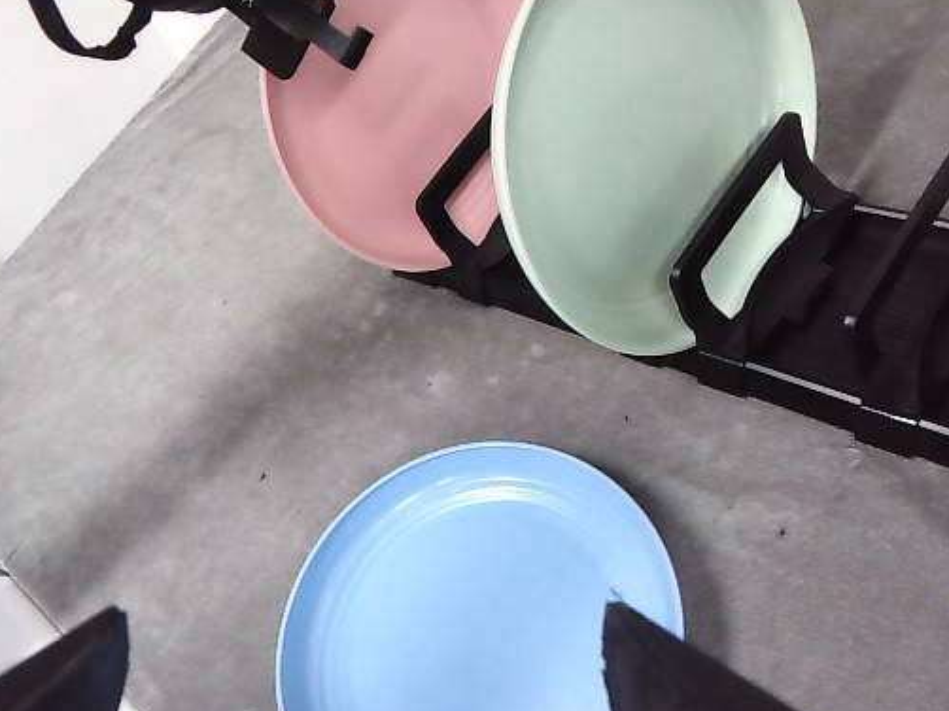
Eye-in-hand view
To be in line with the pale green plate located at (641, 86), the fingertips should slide 12.8 centimetres right.
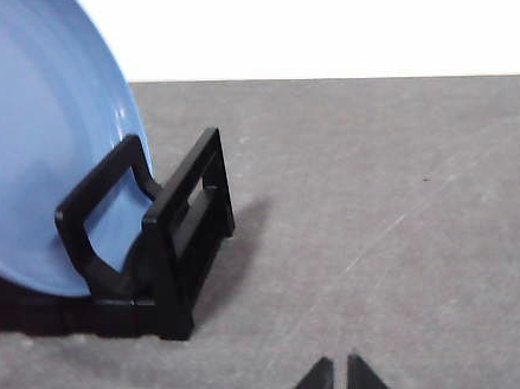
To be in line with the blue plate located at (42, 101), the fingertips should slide 17.9 centimetres left.
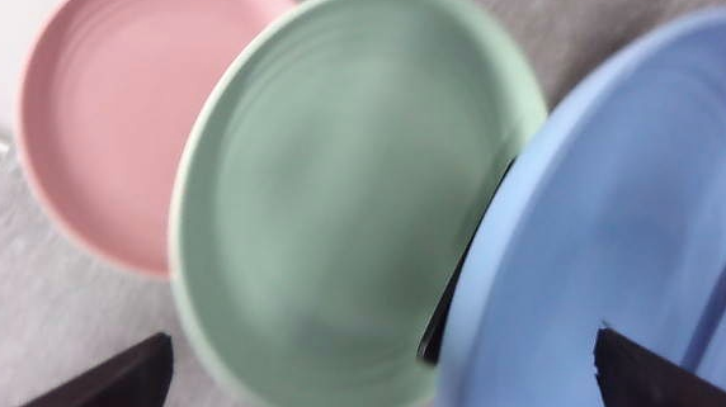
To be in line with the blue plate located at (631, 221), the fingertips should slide 7.9 centimetres right.
